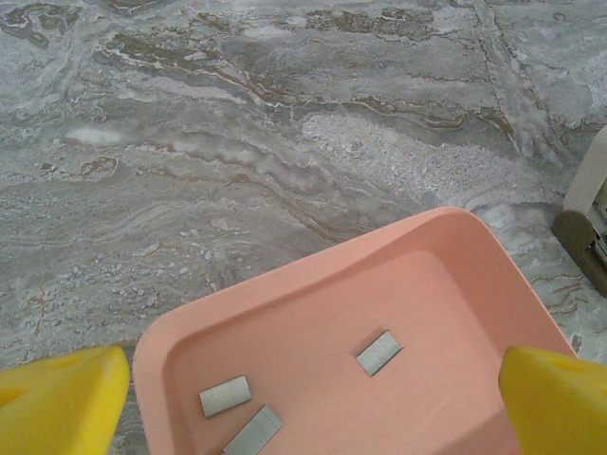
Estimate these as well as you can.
The table seen at 285,114 — depth?
Answer: 267 mm
How much extra depth does pixel 205,278 have over the tray seen at 285,275?
Answer: 36 mm
distance from camera to pixel 258,169?
Answer: 244 mm
Tell me the distance from the camera to pixel 129,296.
Answer: 199 mm
From this vantage point, how far off is pixel 316,236?
Answer: 229 mm
